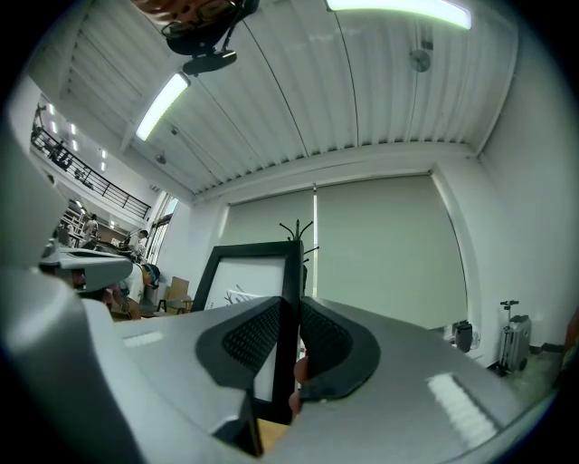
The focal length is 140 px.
Prompt: Is the gap between the camera and the surface at column 378, row 125 smaller than 0.7 m? Answer yes or no.
Response: No.

Prompt: The surface at column 181, row 185 — depth?
Response: The surface at column 181, row 185 appears at a camera distance of 2.51 m.

Prompt: How far into the scene is the surface at column 297, row 278, counting from the camera?
Response: Measured from the camera, the surface at column 297, row 278 is 0.11 m away.

Prompt: what depth is the surface at column 347, row 195 at
Response: Measured from the camera, the surface at column 347, row 195 is 1.69 m away.

Prompt: If you measured from the camera, would the surface at column 186, row 145 or the surface at column 409, row 254 be closer?
Response: Weighing the surface at column 186, row 145 against the surface at column 409, row 254 for camera distance, the nearer is the surface at column 409, row 254.

Prompt: I need to know: is the surface at column 261, row 150 over 3 m from the camera? Answer yes or no.
Response: No.

